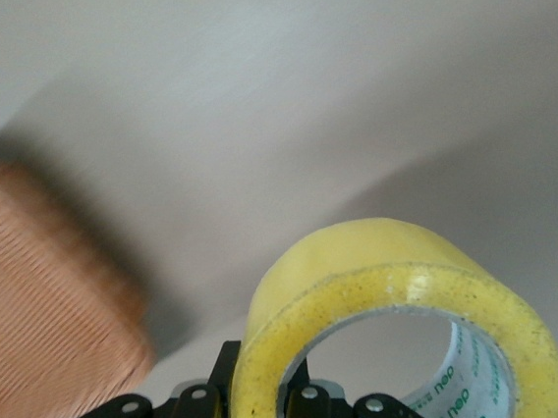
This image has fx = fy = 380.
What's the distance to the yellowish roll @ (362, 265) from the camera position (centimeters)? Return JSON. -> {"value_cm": 11.4}
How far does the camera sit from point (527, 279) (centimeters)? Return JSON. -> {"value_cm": 29.5}
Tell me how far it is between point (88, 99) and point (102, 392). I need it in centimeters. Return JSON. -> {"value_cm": 24.1}
